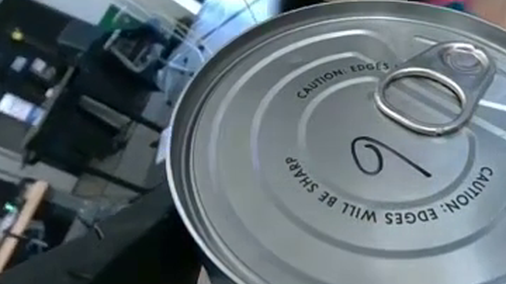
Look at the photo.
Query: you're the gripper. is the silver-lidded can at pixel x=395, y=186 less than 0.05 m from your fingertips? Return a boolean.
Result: true
